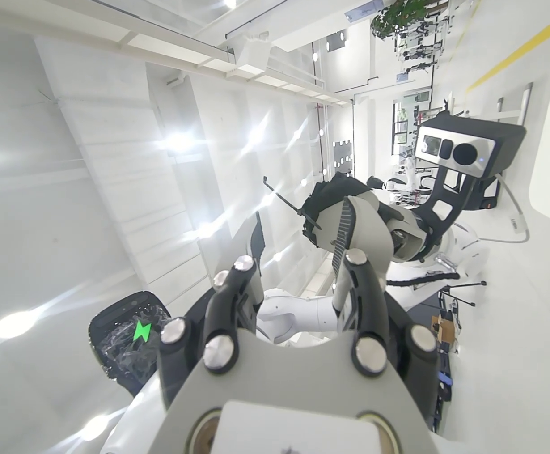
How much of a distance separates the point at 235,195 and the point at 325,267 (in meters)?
4.562

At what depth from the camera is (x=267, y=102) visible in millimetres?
4850

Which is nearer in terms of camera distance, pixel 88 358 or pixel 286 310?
pixel 286 310

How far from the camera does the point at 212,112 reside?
3645 mm

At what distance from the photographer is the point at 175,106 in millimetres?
3422

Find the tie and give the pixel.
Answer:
(283, 199)

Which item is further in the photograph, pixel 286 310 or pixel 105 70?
pixel 105 70

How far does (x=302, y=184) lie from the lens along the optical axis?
640.7 cm

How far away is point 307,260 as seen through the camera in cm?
689.2

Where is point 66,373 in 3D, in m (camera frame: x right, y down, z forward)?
(-2.502, 1.764, 2.866)

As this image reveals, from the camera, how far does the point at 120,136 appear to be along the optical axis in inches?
102.51

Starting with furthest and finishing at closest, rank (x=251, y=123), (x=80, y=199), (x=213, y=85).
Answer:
(x=251, y=123) → (x=213, y=85) → (x=80, y=199)

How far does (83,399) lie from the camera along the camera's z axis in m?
3.063

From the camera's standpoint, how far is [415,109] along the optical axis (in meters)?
5.176

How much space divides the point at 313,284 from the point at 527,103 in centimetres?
638.5

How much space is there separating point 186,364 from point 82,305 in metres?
3.711

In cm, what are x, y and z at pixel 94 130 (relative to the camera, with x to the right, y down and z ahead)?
(-201.5, -111.0, 242.2)

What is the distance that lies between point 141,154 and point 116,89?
0.751 meters
